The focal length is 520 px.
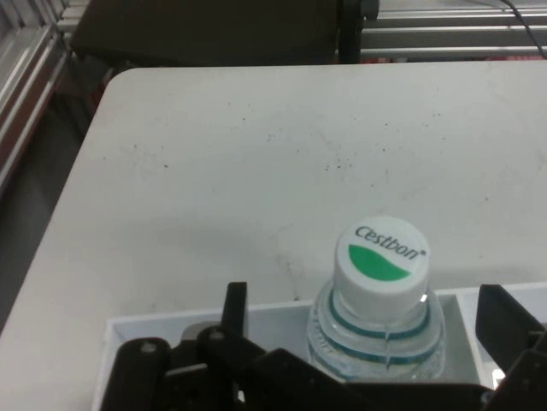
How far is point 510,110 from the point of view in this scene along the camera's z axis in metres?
0.469

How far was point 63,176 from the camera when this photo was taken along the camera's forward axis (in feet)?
2.841

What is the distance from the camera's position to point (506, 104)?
0.474 metres

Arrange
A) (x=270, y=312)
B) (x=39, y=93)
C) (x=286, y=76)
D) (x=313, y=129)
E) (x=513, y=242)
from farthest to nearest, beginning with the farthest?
(x=39, y=93) > (x=286, y=76) > (x=313, y=129) > (x=513, y=242) > (x=270, y=312)

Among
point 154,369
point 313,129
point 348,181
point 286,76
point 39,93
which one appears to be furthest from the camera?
point 39,93

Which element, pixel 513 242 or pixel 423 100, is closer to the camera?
pixel 513 242

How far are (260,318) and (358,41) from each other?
38.1 centimetres

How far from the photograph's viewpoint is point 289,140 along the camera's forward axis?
1.554ft

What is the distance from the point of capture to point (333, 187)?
435mm

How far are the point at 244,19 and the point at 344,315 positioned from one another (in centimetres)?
48.7

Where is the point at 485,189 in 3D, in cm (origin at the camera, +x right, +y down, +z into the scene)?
(17.0, -1.2, 41.8)

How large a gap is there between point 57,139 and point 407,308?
0.790 m

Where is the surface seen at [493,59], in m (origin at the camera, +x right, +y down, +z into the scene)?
(0.274, -0.182, 0.653)

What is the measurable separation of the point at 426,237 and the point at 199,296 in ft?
0.583

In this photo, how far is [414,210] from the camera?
0.413 meters

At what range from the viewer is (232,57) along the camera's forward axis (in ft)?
1.882

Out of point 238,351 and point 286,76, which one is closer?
point 238,351

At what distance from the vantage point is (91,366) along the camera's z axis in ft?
1.185

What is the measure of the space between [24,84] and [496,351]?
64.7 centimetres

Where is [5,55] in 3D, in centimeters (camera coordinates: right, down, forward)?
(-34.6, -19.3, 67.2)

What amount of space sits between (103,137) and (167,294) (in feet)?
0.632

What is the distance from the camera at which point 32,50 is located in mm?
672

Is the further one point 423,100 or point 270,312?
point 423,100
